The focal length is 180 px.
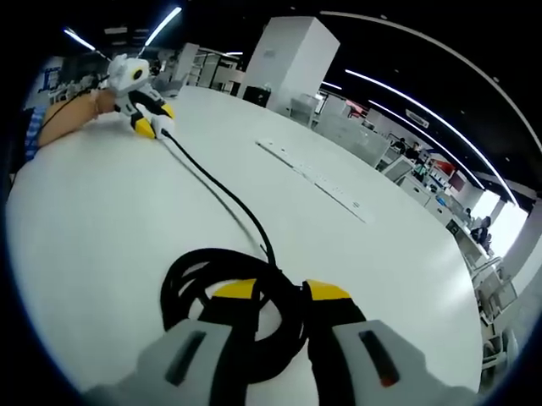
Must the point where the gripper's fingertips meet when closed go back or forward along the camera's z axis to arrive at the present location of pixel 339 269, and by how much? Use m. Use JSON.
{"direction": "forward", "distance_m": 0.044}

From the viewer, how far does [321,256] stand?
17.8 centimetres

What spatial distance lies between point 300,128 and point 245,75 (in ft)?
10.05

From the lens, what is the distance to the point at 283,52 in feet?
7.27

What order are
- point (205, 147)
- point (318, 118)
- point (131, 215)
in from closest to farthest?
point (131, 215) → point (205, 147) → point (318, 118)

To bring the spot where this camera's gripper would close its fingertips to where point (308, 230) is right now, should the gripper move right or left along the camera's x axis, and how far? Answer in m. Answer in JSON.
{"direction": "right", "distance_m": 0.022}

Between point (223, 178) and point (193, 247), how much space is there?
11.9cm

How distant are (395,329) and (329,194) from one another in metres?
0.24

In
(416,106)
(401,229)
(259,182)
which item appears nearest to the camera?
(259,182)

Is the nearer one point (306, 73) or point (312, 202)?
point (312, 202)

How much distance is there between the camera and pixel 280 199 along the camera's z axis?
0.24 meters

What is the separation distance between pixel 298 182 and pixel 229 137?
195 millimetres

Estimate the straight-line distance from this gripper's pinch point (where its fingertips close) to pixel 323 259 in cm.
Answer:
5.8

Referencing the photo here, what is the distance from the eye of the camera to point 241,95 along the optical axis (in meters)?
2.98

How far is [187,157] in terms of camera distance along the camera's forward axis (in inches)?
9.10

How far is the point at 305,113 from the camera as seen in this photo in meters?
2.32

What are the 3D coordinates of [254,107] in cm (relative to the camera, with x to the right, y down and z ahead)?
(-15.7, -57.9, 95.4)

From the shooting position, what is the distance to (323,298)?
0.09 m

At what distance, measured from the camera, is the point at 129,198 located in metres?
0.14

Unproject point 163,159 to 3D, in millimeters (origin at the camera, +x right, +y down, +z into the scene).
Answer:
(-168, -64, 211)

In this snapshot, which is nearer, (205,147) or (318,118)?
(205,147)

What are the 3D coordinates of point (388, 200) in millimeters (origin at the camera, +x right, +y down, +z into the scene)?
(310, -12, 449)

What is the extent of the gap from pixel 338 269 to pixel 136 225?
20.0cm

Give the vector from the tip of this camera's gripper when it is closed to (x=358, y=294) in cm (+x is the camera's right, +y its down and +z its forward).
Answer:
(6.7, 3.6, 2.2)

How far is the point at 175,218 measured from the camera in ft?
0.48

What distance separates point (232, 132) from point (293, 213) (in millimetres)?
296

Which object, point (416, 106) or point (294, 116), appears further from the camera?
point (416, 106)
